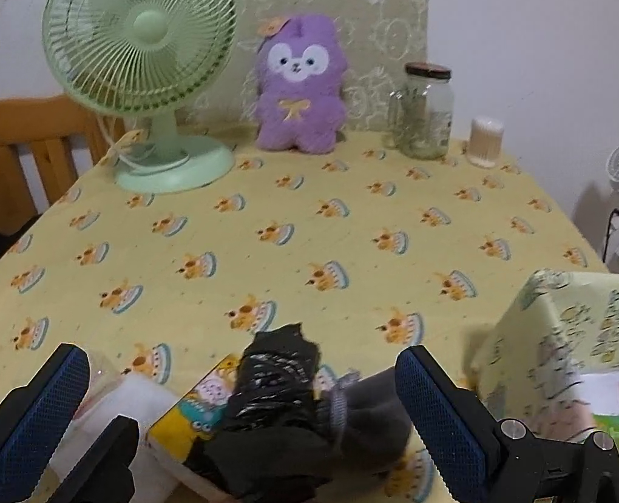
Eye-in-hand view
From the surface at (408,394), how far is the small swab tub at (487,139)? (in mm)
Approximately 529 millimetres.
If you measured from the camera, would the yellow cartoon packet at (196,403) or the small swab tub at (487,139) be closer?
The yellow cartoon packet.
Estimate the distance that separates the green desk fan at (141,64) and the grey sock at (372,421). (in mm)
Approximately 363 millimetres.
